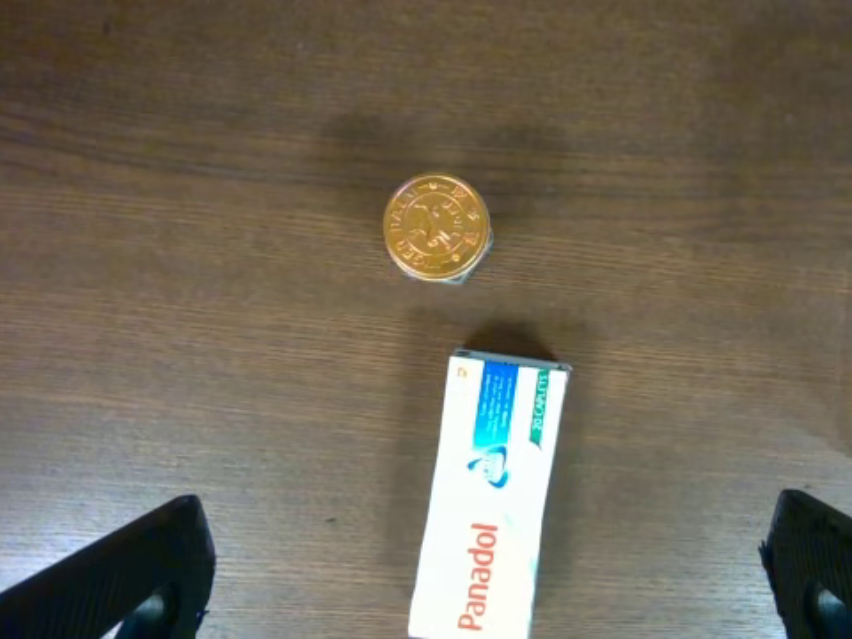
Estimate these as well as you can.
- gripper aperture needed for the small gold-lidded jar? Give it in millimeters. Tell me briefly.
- Best guess: 40mm.
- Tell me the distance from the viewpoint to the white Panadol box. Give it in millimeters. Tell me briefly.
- Somewhere near 231mm.
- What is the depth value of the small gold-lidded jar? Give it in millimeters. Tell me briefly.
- Looks like 213mm.
